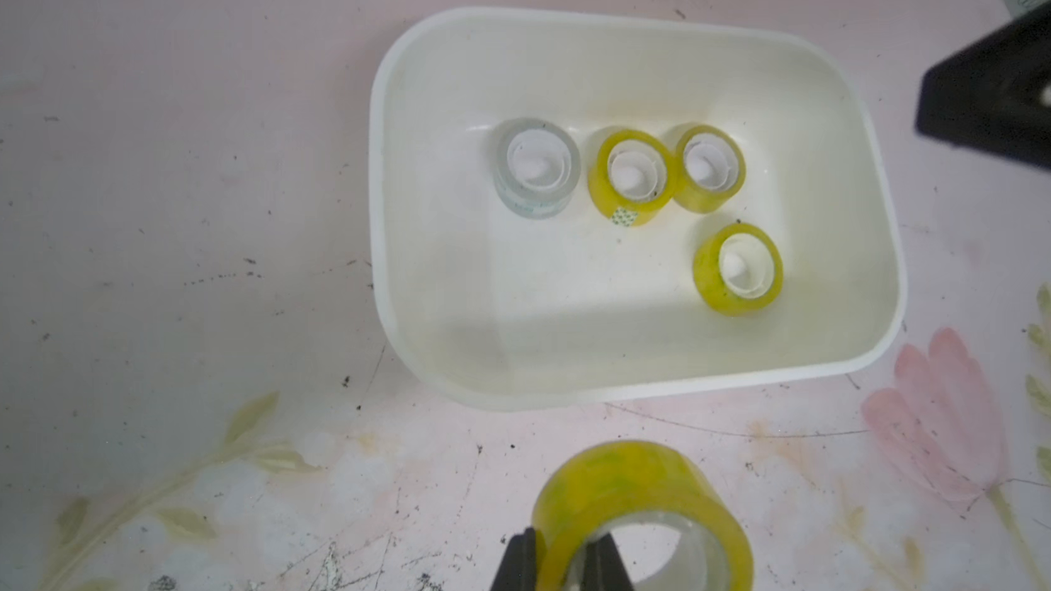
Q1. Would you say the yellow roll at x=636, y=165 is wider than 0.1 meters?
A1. No.

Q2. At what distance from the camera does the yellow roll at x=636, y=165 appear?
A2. ~259 millimeters.

